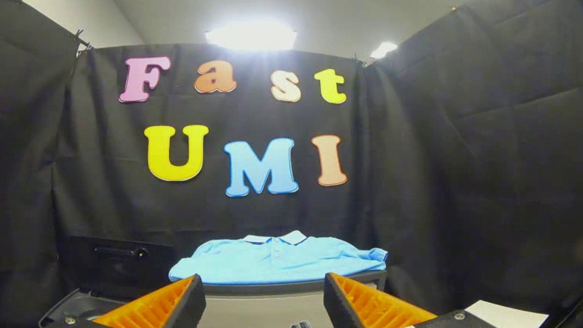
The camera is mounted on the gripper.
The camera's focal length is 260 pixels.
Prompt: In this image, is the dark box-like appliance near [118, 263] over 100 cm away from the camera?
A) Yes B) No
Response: B)

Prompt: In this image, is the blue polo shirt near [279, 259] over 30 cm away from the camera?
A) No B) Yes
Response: B)

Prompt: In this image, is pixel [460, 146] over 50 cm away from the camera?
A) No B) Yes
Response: B)

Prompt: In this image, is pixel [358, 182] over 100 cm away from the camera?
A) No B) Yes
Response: B)

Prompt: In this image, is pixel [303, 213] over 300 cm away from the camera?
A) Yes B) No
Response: B)

